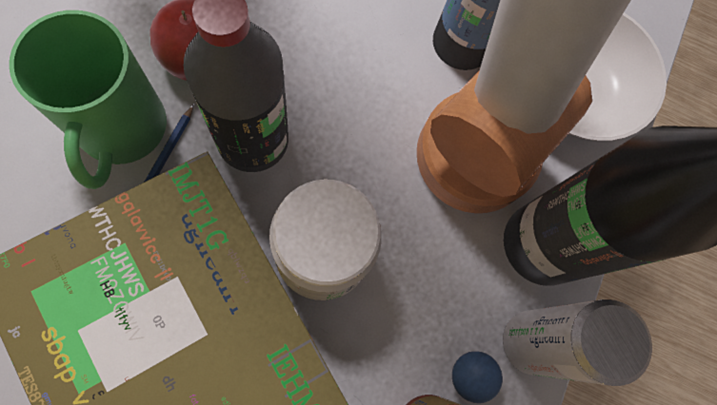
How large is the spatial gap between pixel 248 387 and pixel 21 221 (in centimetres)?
23.9

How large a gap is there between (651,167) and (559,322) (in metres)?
0.13

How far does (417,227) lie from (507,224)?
0.08 meters

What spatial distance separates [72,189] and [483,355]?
1.199 ft

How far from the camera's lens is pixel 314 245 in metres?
0.38

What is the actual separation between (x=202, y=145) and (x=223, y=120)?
123 mm

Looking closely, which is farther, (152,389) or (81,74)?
(81,74)

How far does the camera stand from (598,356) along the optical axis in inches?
13.53

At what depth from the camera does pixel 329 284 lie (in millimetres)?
374

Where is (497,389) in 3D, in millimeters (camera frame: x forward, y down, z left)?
(431, 144, -107)

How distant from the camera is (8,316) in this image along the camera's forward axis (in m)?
0.39

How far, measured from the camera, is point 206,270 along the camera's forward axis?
0.41m

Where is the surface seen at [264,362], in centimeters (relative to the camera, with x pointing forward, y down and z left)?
(40.2, 11.5, 6.8)

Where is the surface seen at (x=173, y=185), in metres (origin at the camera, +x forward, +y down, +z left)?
(0.428, -0.013, 0.141)

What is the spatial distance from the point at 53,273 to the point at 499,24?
0.35 metres

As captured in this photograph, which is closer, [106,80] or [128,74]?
[128,74]

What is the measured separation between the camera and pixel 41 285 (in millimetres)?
401

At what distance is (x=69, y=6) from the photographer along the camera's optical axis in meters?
0.51

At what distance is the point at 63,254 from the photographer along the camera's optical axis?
408 mm

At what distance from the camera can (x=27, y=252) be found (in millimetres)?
406

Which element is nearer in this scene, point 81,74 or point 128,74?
point 128,74
